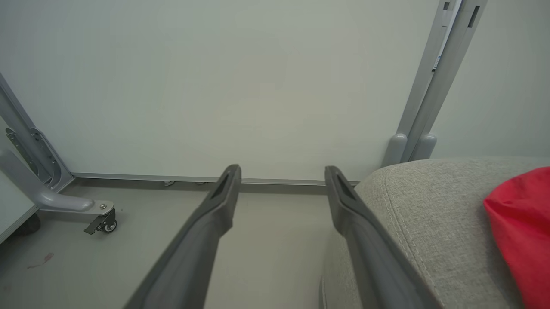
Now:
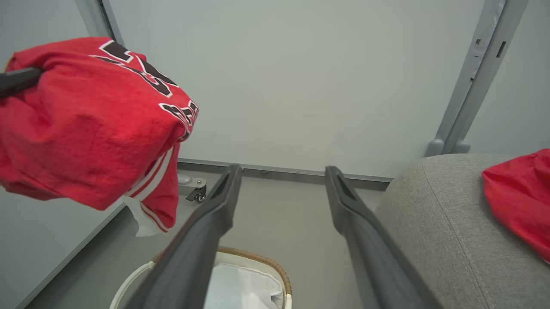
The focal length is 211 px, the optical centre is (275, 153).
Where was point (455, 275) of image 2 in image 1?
out of view
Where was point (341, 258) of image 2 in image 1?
[291, 296]
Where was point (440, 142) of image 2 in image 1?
[403, 137]
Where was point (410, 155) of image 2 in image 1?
[369, 154]
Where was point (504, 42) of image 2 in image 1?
[478, 6]
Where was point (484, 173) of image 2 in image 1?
[489, 203]
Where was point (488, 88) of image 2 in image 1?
[457, 69]
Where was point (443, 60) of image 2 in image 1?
[404, 32]
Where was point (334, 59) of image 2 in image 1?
[264, 31]
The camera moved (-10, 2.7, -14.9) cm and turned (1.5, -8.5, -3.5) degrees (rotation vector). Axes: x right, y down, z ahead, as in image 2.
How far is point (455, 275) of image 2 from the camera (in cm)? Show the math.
In image 1: out of view, so can't triangulate
Depth by eye ~ 22.1 cm
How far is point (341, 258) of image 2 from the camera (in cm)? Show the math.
In image 1: (291, 296)
Lens distortion: small
Without the rotation = (291, 296) rotated by (-1.5, 8.5, 3.5) degrees = (314, 309)
Parallax in y = 309 - 258 = 51 px
Pixels from centre = 309 - 153 = 156 px
Depth = (focal length * move down - pixels from centre * move ahead) / parallax = (211 * 2.7 - 156 * (-14.9)) / 51 = (569.7 - (-2324.4)) / 51 = 2894.1 / 51 = 56.7 cm
